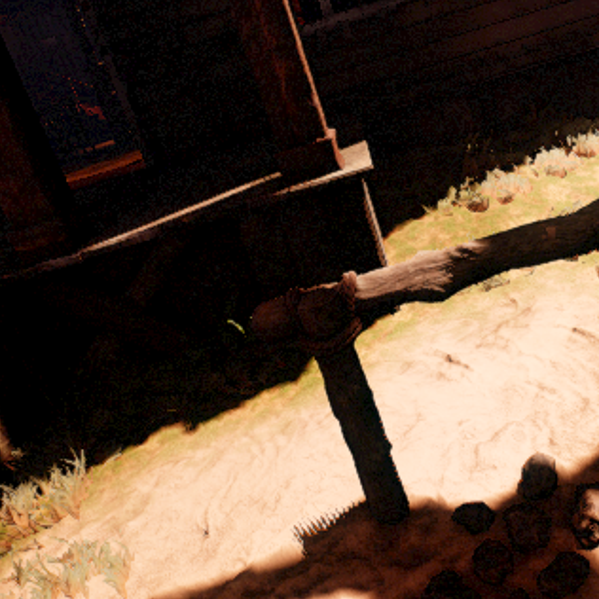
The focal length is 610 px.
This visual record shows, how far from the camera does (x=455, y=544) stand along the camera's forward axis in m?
2.14

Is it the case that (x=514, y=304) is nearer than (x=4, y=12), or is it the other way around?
(x=514, y=304)

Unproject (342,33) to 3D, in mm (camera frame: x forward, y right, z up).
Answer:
(5732, 432, 2666)

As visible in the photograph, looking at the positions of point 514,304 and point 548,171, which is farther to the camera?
point 548,171

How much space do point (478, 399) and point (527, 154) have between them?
113 inches

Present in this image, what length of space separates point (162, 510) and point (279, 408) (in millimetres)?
726

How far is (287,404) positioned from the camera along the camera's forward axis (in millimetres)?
3339

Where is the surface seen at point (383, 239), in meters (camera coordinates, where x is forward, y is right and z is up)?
(4.39, 0.63, 0.45)

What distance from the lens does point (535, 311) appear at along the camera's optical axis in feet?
10.7

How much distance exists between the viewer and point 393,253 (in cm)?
426

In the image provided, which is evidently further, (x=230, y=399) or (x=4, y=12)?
(x=4, y=12)

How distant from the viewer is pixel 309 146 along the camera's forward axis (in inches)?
136

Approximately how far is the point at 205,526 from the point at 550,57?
526cm

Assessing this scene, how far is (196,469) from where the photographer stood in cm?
314

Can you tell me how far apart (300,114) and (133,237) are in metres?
1.19

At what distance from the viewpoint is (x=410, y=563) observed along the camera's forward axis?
216cm

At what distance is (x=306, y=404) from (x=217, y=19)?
4.22 meters

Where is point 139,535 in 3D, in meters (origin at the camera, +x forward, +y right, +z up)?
(2.85, -0.65, -0.97)

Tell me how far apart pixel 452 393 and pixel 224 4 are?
458cm

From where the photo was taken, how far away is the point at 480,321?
3386 mm

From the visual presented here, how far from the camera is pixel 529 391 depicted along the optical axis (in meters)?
2.68

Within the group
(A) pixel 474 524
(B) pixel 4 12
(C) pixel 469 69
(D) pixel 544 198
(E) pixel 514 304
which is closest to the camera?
(A) pixel 474 524

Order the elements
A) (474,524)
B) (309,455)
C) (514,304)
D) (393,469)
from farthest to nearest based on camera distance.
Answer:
1. (514,304)
2. (309,455)
3. (393,469)
4. (474,524)
